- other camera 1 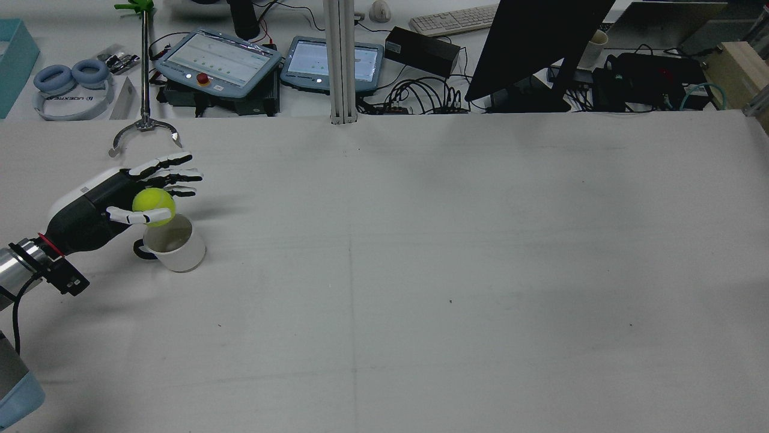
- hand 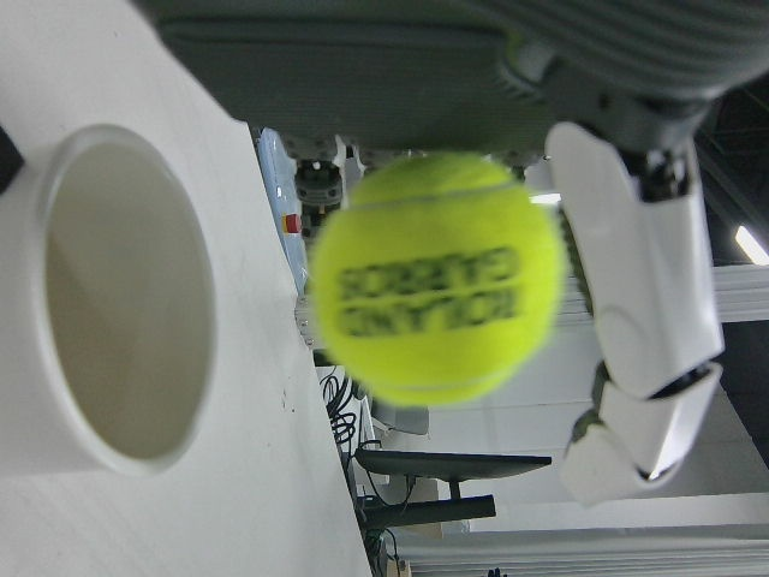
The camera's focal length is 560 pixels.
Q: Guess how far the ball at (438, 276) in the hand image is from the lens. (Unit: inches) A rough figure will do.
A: 4 in
